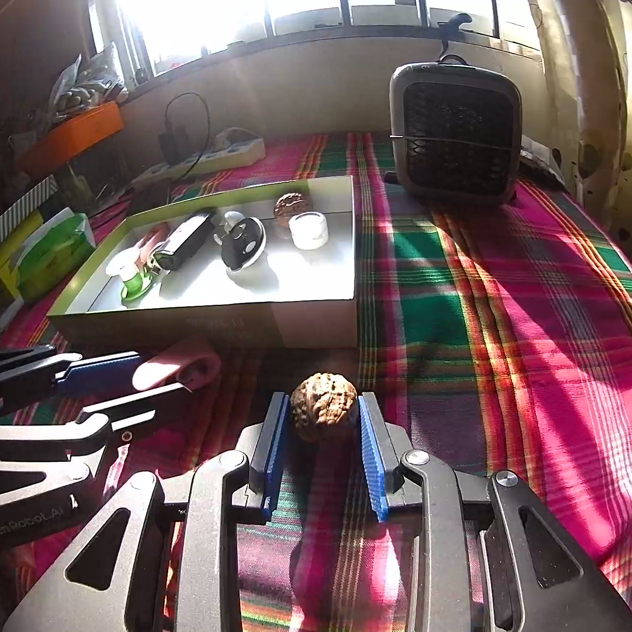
Assuming the axes x right, y up, z backward, what is the location of the walnut in centimeters relative to the camera?
Answer:
0.1, -3.2, -10.6
